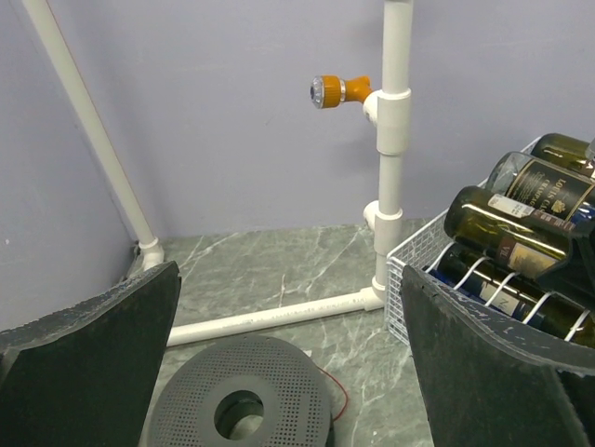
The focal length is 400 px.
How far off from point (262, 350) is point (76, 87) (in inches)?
16.29

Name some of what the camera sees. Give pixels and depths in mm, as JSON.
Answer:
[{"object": "spool", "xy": [239, 401], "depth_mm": 465}]

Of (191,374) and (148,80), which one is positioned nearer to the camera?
(191,374)

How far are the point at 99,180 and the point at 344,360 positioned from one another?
51.6 cm

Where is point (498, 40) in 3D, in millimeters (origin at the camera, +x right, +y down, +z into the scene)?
(283, -257, 556)

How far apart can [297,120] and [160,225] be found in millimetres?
345

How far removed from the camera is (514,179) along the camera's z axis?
512 mm

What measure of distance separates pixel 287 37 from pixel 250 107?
4.72 inches

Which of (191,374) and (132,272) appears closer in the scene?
(191,374)

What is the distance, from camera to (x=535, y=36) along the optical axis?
55.0cm

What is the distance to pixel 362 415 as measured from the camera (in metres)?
0.479

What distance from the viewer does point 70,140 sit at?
63.6 centimetres

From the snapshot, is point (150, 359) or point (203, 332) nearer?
point (150, 359)

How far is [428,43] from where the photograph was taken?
0.564m

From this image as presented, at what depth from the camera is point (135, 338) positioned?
0.110m

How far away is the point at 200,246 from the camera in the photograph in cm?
75.8

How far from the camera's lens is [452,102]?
0.614 m

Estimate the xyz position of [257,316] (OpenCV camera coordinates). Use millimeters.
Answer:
(-58, 134, 584)
